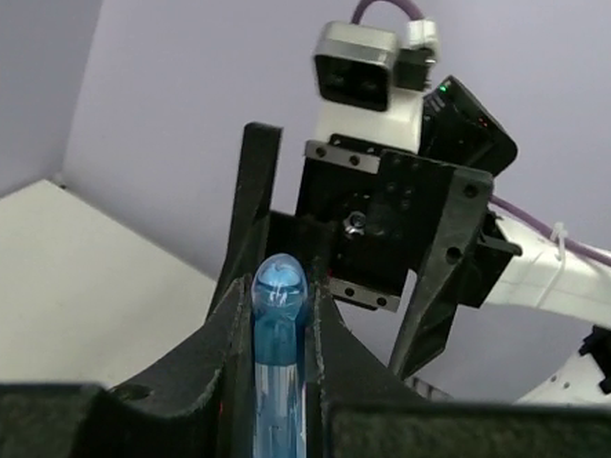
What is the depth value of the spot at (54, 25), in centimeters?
75 centimeters
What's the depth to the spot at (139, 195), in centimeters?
95 centimeters
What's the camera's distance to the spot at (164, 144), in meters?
0.89 meters
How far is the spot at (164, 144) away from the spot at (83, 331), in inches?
13 inches
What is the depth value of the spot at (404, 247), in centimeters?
31 centimeters
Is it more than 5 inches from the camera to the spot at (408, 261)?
yes
